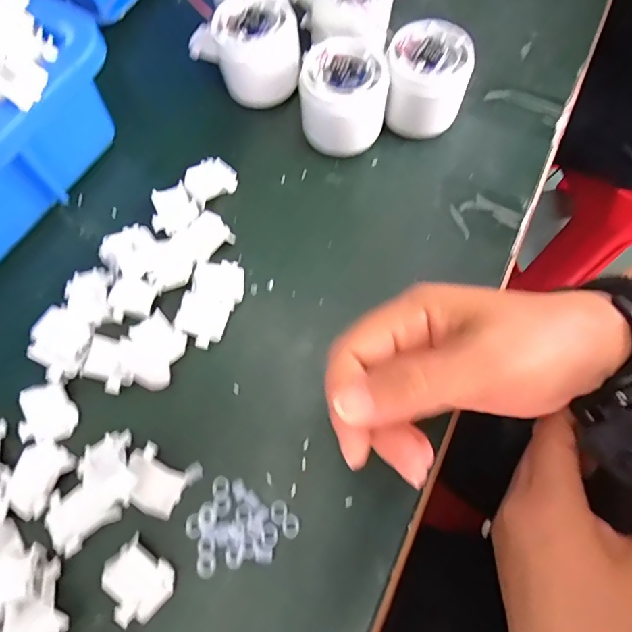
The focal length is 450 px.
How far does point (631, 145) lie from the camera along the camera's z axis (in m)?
0.593

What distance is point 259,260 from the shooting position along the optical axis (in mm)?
298

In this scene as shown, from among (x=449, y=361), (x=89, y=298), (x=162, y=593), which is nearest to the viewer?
(x=449, y=361)

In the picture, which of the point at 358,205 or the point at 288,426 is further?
the point at 358,205

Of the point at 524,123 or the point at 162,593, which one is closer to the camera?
the point at 162,593

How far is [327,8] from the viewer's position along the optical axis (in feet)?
1.042

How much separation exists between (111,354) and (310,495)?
0.142m

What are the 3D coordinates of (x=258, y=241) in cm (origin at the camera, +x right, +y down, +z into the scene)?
(-3.9, -5.1, 30.4)

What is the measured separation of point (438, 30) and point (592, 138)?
43.6 cm

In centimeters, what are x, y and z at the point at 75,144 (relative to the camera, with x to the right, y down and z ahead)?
(-15.6, -11.1, 29.3)

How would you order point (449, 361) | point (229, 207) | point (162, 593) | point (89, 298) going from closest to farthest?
point (449, 361) → point (162, 593) → point (89, 298) → point (229, 207)

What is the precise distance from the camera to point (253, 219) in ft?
1.018

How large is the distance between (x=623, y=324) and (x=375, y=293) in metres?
0.137

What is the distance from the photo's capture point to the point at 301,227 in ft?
1.014

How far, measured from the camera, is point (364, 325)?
192 mm

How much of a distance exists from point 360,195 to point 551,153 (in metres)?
0.144

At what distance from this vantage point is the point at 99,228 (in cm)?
30.8

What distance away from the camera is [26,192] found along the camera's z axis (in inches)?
10.97

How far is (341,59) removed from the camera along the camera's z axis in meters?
0.295

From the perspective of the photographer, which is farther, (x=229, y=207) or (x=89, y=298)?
(x=229, y=207)

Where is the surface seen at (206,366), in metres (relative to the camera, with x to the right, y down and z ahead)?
(-0.066, 0.030, 0.272)

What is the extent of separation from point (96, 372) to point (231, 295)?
0.089m

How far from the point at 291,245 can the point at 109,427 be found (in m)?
0.157
